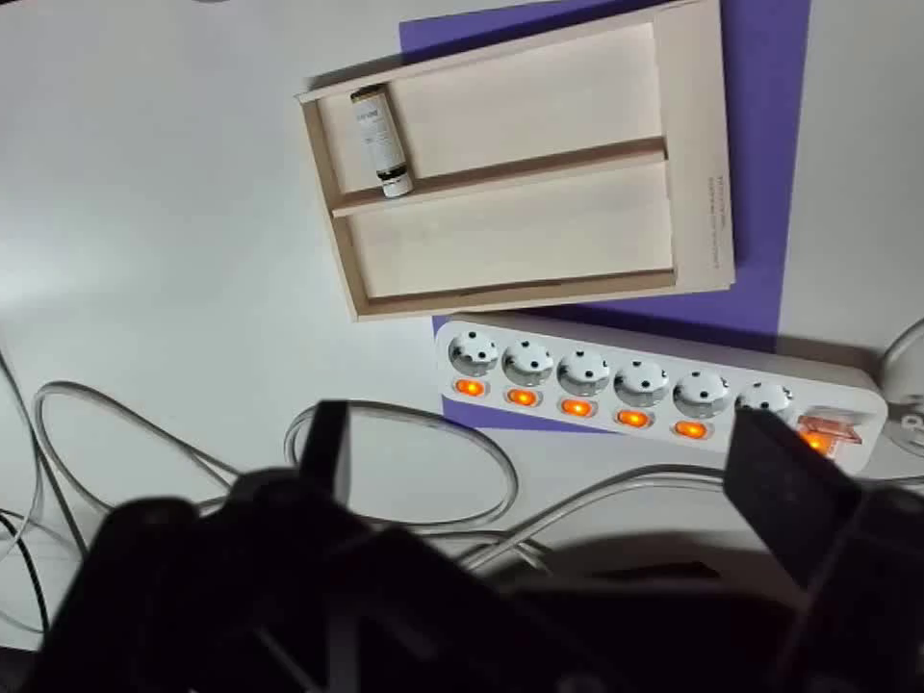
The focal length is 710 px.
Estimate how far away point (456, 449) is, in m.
0.631
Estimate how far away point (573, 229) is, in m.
0.515
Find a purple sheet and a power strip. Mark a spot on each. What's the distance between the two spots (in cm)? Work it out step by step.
Purple sheet: pixel (730, 316), depth ≈ 51.7 cm
Power strip: pixel (619, 381), depth ≈ 53.1 cm
Gap in the image plane ≈ 9.1 cm
Depth gap = 53.1 − 51.7 = 1.4 cm
Distance = √(gap in the image plane² + depth gap²) = √(9.1² + 1.4²) = 9.2 cm
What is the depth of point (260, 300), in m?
0.617
